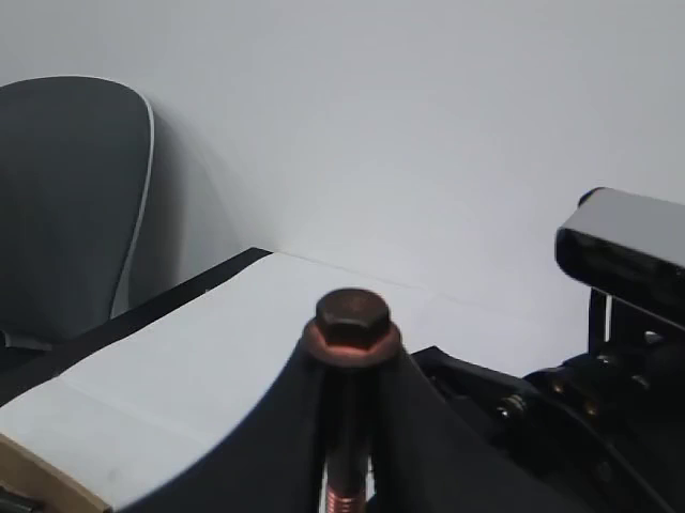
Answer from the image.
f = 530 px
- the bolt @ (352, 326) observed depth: 10.0 cm
